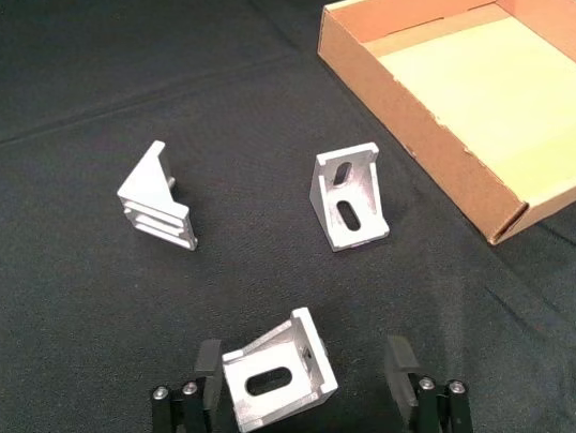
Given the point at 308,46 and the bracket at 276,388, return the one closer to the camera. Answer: It looks like the bracket at 276,388 is nearer.
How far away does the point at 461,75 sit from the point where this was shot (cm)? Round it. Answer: Roughly 34 centimetres from the viewpoint.
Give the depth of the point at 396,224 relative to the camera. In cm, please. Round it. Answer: It's about 26 centimetres away.
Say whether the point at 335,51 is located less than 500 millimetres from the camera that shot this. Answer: Yes
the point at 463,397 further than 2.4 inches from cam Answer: Yes
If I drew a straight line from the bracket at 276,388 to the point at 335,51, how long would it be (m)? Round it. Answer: ~0.24 metres
